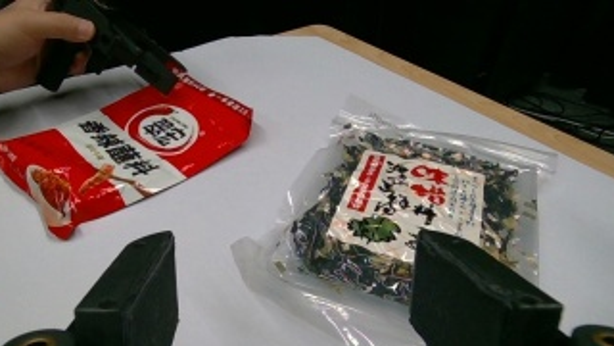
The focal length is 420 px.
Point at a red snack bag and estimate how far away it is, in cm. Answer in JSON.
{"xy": [87, 166], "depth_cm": 35.5}
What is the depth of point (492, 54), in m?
1.453
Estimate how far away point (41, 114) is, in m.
0.445
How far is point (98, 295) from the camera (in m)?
0.071
